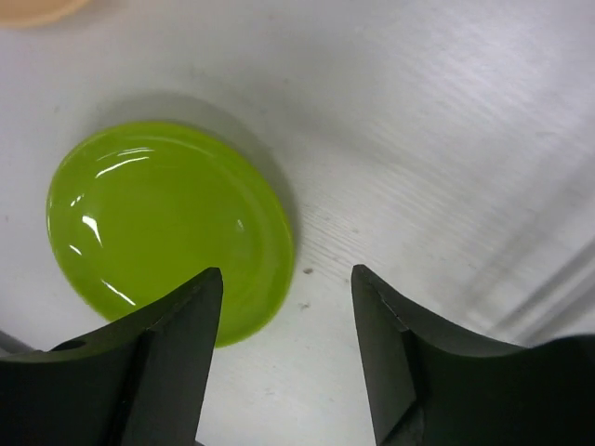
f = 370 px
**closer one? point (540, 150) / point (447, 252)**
Point (540, 150)

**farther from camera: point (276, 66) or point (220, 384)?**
Point (220, 384)

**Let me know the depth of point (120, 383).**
6.5 cm

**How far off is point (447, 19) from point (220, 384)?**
28.1 cm

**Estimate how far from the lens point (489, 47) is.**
16.4 cm

